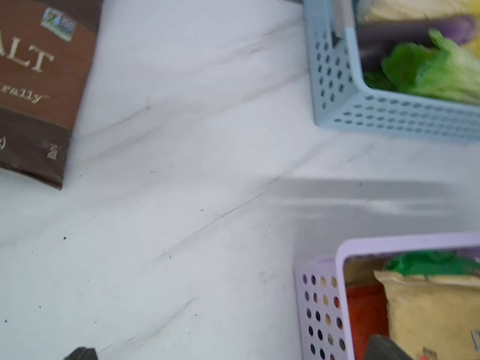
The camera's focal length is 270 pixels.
Is a rightward move of the eggplant seen at (380,35) required to bring it in line with the stationary gripper? Format: JSON
=> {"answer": false}
In the image, is the light blue basket seen at (353,107) up or down from the eggplant seen at (380,35)? Format: JSON
=> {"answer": "down"}
So if the arm pushes the gripper 20 cm forward, do the fingertips end up past the eggplant seen at (380,35) or not? Format: JSON
=> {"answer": false}
Is the light blue basket seen at (353,107) over to the right of my hand? Format: JSON
=> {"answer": true}
